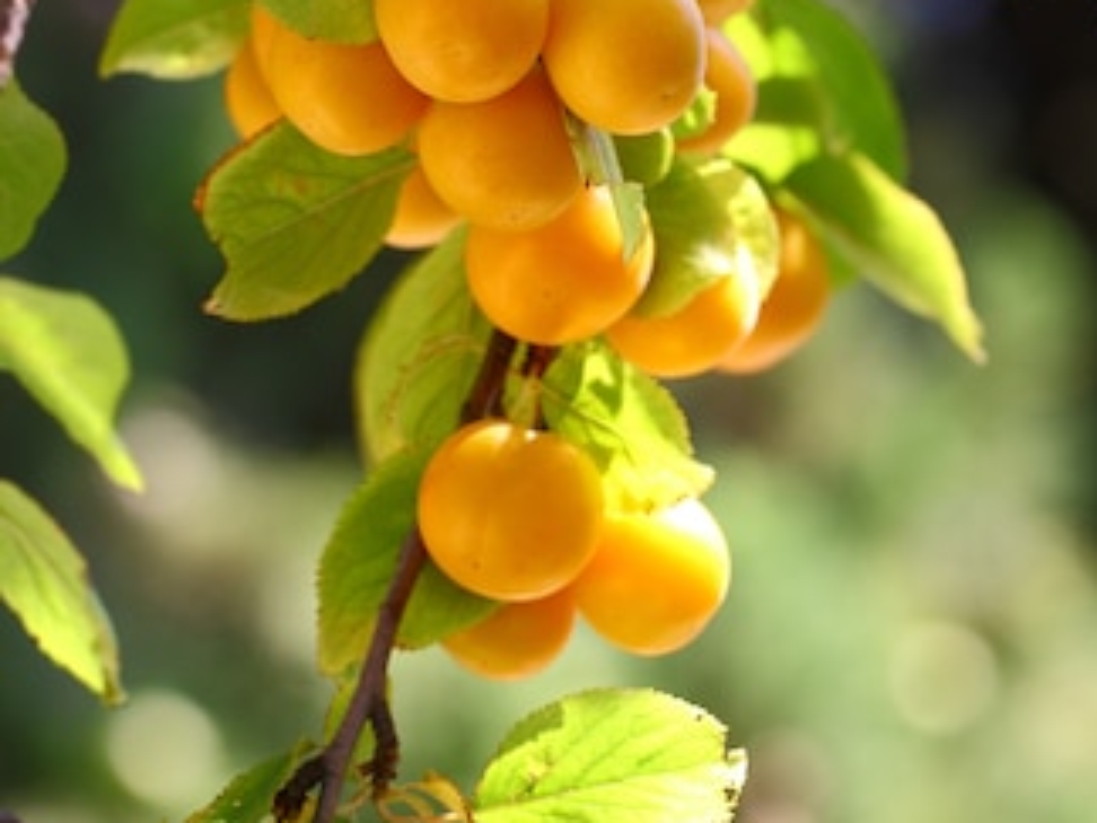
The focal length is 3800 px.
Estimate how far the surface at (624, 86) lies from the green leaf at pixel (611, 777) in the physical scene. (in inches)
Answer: That's roughly 3.9 in.
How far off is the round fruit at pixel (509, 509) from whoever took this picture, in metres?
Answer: Around 0.484 m.
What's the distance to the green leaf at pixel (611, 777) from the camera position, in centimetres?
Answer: The depth is 49.5 cm.
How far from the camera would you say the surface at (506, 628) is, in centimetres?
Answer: 50.7 cm from the camera.
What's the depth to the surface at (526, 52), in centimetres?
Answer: Close to 46.0 cm.
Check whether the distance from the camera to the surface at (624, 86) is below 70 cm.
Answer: yes
